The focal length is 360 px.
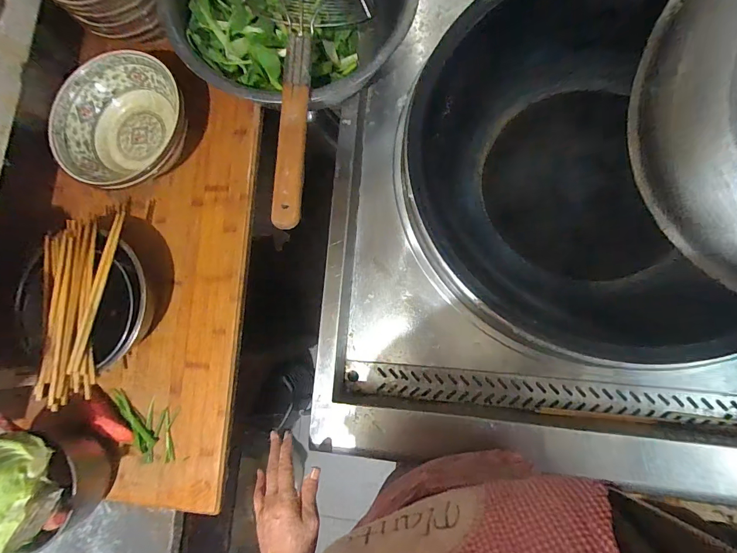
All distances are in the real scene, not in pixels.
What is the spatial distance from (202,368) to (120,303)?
15.8cm

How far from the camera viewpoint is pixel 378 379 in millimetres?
622

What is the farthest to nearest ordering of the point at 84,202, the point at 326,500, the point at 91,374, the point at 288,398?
the point at 326,500
the point at 288,398
the point at 84,202
the point at 91,374

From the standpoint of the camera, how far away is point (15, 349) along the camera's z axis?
57.8cm

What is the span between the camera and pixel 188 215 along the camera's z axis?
2.057ft

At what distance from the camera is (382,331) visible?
2.056 ft

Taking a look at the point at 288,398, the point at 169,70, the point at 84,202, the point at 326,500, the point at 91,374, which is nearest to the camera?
the point at 91,374

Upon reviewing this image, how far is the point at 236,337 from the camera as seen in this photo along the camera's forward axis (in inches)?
23.14

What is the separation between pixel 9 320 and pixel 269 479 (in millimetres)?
481

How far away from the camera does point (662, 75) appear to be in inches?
18.09

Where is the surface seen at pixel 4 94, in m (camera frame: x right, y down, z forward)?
(-0.597, -0.299, 0.588)

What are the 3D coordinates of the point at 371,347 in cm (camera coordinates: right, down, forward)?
(0.5, 12.5, 62.7)

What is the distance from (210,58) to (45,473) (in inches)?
24.93

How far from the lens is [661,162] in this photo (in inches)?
18.66

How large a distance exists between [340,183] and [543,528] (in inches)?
20.72

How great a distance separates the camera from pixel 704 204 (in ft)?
1.45

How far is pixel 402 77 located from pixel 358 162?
19.4 centimetres

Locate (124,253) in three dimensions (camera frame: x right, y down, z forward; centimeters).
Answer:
(-37.2, -3.5, 54.6)

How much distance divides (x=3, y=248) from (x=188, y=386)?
0.36m

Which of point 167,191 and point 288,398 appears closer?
point 167,191

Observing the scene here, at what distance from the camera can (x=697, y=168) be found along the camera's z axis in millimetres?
441
